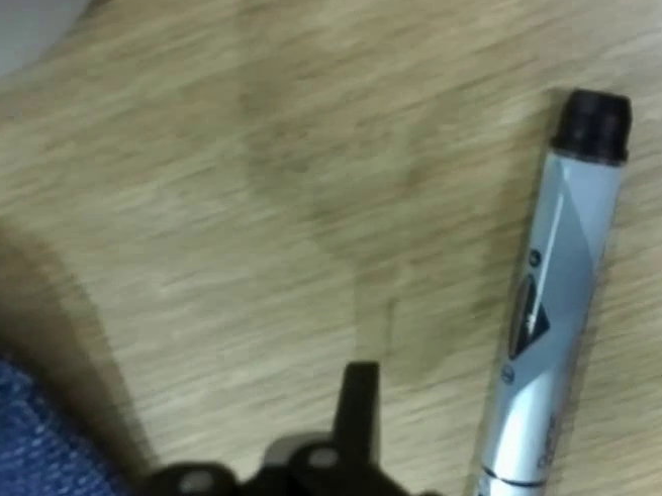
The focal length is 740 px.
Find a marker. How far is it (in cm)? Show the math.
Location: (557, 319)
Opposite edges: (516, 312), (584, 328)
Size in pixels = √((584 − 516)² + (328 − 312)²) = 70 px
Physical size ≈ 1.4 cm
Depth = focal length × physical size ÷ size in pixels = 740 × 1.4 ÷ 70 = 14.8 cm
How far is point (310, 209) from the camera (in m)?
0.160
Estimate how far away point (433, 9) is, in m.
0.147
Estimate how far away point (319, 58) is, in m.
0.150
